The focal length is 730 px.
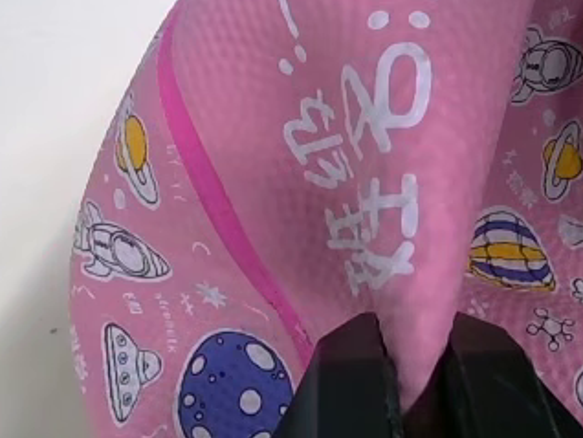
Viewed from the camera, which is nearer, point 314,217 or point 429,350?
point 429,350

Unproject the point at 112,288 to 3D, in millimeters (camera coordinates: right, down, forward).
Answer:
(-34, 13, 138)

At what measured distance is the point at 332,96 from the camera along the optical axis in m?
0.092

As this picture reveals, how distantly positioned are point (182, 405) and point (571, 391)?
0.066 m

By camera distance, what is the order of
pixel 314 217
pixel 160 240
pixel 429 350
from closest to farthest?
pixel 429 350 → pixel 314 217 → pixel 160 240

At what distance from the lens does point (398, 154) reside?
8.2 cm

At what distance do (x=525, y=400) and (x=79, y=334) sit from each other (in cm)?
10.3

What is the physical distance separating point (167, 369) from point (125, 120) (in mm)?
44

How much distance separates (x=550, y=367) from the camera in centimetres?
10.8

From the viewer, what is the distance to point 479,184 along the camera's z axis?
0.276 ft

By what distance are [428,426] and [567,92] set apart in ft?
0.320

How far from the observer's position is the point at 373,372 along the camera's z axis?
0.072m

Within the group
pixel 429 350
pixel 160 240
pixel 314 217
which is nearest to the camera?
pixel 429 350

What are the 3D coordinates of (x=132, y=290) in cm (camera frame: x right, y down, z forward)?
(-2.9, 1.3, 13.4)

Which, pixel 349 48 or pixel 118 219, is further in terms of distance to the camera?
pixel 118 219

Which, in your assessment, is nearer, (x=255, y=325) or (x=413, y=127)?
(x=413, y=127)

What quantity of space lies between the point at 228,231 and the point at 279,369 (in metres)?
0.025

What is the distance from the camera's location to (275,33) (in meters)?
0.099

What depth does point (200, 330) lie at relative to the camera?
127 millimetres

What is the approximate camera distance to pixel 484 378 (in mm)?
72

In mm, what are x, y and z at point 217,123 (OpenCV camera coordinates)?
(-11, -14, 109)

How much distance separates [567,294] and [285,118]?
0.068 metres

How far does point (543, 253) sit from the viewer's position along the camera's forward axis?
5.60 inches
